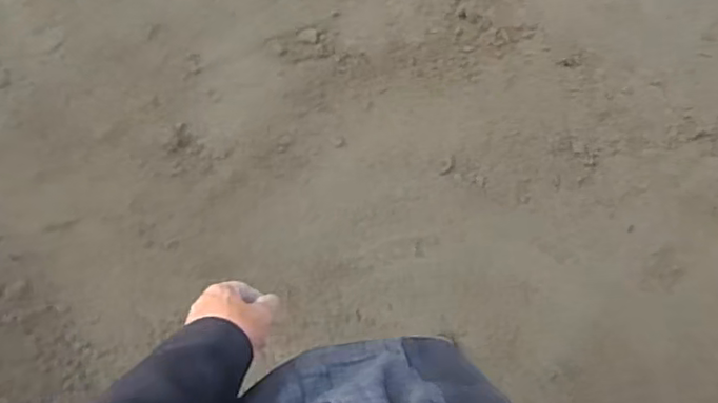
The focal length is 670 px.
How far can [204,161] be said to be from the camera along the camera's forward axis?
5.139 ft

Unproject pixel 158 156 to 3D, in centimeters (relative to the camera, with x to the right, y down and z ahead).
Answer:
(-42.8, -9.8, 158.7)

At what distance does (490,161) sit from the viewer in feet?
4.863

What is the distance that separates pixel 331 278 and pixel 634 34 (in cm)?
89.9

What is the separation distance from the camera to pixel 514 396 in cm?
138.8

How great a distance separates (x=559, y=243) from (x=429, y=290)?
1.026ft

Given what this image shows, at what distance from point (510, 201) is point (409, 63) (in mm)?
393

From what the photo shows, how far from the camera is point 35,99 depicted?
1.644 meters

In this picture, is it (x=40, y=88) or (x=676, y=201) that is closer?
(x=676, y=201)

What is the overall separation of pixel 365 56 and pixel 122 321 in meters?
0.781

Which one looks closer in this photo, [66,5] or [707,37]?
[707,37]

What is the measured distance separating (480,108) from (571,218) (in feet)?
1.066

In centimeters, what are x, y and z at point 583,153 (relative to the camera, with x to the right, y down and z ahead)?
(51.7, -11.1, 146.1)

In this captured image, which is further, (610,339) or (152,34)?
(152,34)

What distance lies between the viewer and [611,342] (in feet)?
4.551

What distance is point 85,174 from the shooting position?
1.603 meters

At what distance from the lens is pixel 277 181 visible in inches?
60.18

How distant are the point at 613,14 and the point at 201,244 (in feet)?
3.519

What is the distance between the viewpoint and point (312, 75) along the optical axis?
1558mm

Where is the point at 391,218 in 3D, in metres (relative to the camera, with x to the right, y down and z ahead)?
(0.080, 0.038, 1.488)

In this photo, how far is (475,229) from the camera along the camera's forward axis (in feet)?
4.832
